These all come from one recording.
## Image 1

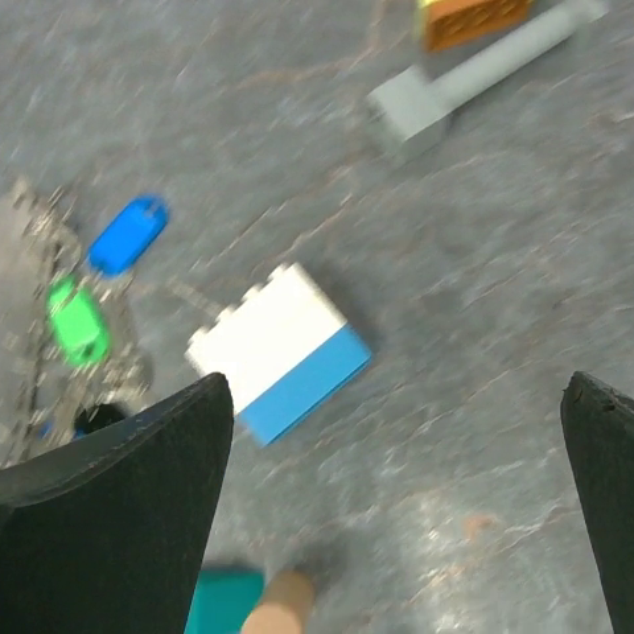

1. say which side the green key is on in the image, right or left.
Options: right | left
left
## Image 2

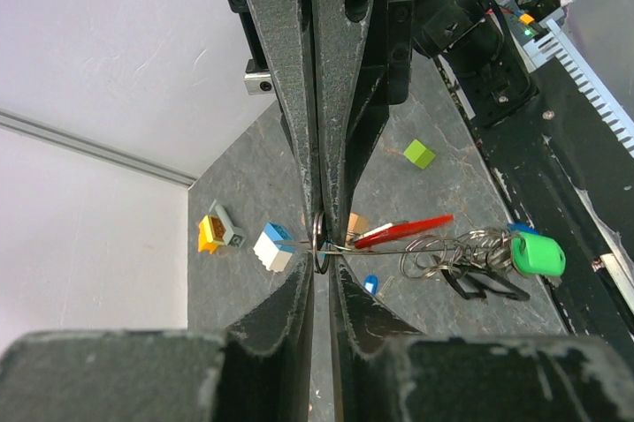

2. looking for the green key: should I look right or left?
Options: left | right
right
